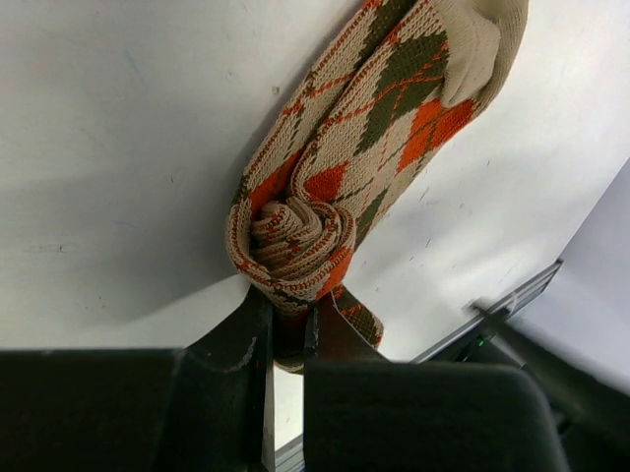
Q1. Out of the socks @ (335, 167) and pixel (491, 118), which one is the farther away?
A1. Pixel (491, 118)

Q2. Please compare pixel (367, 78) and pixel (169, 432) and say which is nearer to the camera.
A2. Pixel (169, 432)

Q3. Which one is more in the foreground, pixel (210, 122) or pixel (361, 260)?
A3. Pixel (210, 122)

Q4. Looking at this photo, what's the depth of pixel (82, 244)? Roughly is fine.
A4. 11 cm

